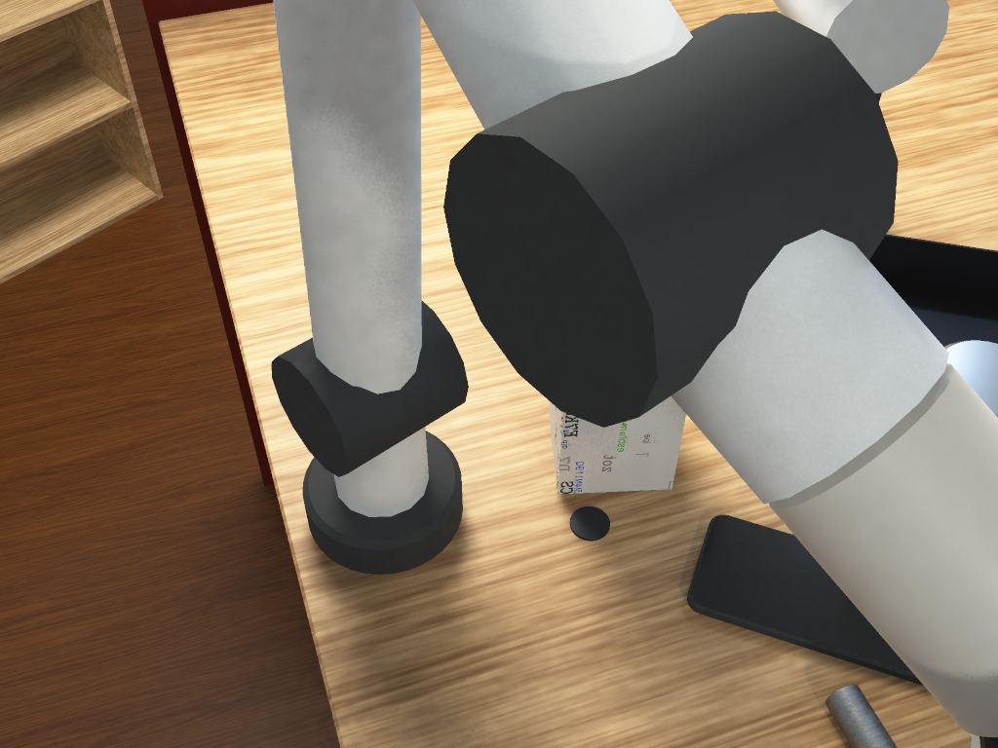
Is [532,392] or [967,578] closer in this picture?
[967,578]

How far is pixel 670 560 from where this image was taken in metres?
0.708

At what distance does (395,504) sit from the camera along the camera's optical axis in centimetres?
68.2

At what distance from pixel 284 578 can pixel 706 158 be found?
1443 mm

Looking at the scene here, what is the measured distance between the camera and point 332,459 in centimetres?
62.4

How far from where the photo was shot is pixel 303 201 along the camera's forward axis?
0.511 metres

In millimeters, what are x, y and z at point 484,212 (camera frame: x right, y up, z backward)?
(-3, 39, -270)

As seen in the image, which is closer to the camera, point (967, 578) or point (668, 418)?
point (967, 578)

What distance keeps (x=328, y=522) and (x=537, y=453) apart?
0.157 metres

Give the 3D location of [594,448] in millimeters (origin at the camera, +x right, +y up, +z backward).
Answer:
(60, -47, -708)

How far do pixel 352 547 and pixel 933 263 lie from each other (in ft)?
1.603

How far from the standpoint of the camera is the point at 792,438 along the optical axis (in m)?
0.258

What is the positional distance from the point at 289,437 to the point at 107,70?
148.1cm

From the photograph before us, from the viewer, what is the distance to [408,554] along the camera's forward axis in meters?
0.686

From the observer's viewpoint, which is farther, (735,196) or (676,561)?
(676,561)

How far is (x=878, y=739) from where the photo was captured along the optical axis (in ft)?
1.990

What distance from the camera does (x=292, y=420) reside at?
0.650m

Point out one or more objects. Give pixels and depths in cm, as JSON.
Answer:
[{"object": "coin", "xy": [590, 523], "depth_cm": 72.4}]
